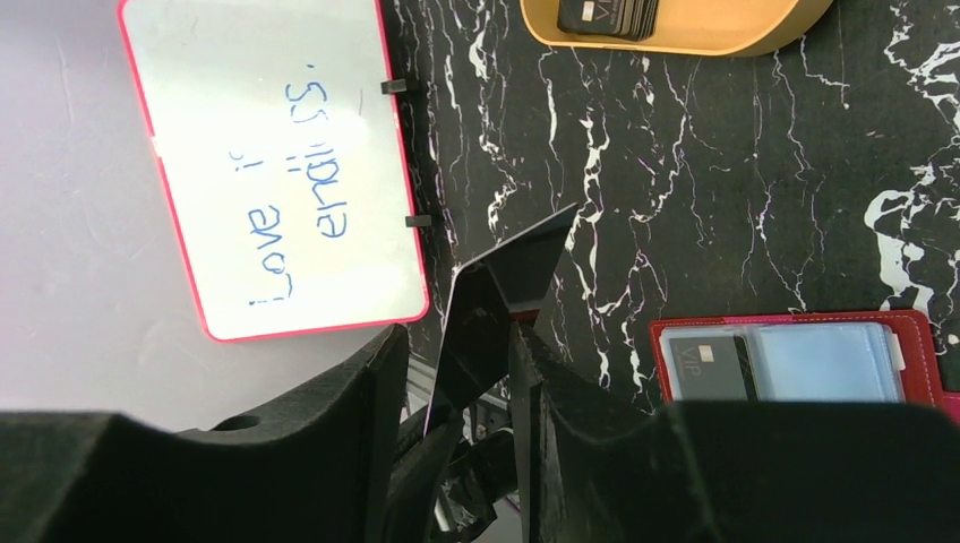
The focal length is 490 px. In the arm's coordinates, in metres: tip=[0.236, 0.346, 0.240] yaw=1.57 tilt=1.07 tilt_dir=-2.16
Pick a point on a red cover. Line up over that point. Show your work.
Red cover: pixel (908, 322)
Spot straight below the gripper: (803, 226)
Gap right in the image: about 0.055 m
Gap up in the image: about -0.035 m
Image right, in the arm's axes = (cos(yaw), sin(yaw)) = (cos(1.57), sin(1.57)) = (0.001, 1.000)
Image up, in the arm's axes = (-sin(yaw), cos(yaw)) = (-1.000, 0.001)
Move = gap right * image right + gap up * image up = 0.055 * (0.001, 1.000) + (-0.035) * (-1.000, 0.001) = (0.035, 0.055) m
Goal = tip + move = (0.236, 0.346) + (0.035, 0.055) = (0.271, 0.401) m
Length of the move = sqrt(0.035^2 + 0.055^2) = 0.065 m
Lined up to begin with (within 0.02 m)? 0.065 >= 0.02, so no
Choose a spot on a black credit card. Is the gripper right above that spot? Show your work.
Black credit card: pixel (711, 359)
Spot straight below the gripper: (803, 226)
Gap right in the image: about -0.032 m
Gap up in the image: about -0.095 m
Image right, in the arm's axes = (cos(yaw), sin(yaw)) = (cos(1.57), sin(1.57)) = (0.001, 1.000)
Image up, in the arm's axes = (-sin(yaw), cos(yaw)) = (-1.000, 0.001)
Move = gap right * image right + gap up * image up = -0.032 * (0.001, 1.000) + (-0.095) * (-1.000, 0.001) = (0.095, -0.032) m
Goal = tip + move = (0.236, 0.346) + (0.095, -0.032) = (0.331, 0.314) m
Length of the move = sqrt(0.095^2 + (-0.032)^2) = 0.100 m
Lined up (within 0.02 m)? 0.100 >= 0.02, so no
